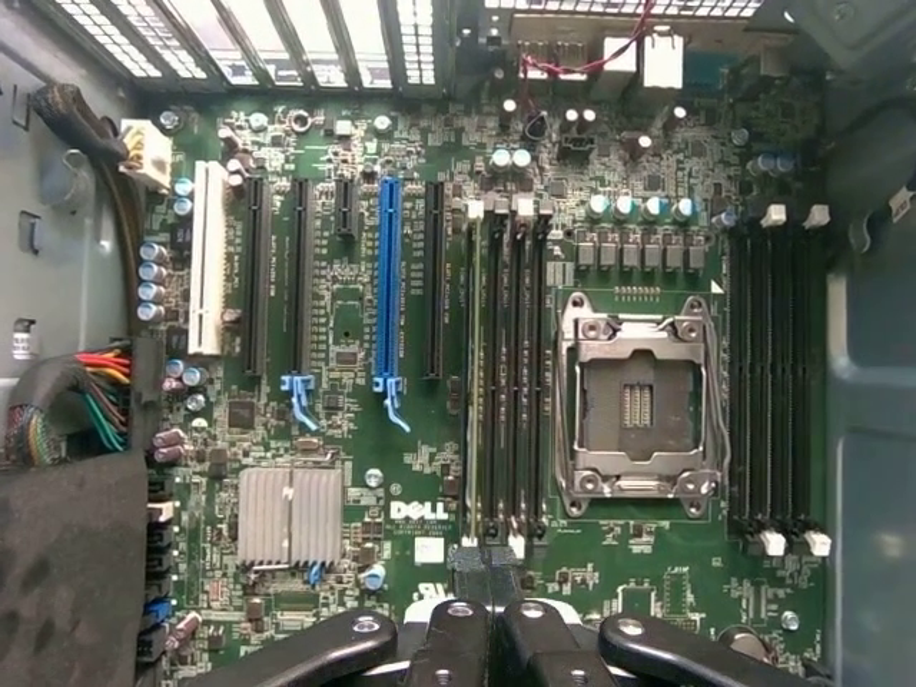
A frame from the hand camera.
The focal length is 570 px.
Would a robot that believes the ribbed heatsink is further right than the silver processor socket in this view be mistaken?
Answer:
yes
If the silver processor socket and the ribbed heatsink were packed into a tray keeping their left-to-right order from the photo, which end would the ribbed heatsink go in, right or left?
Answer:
left
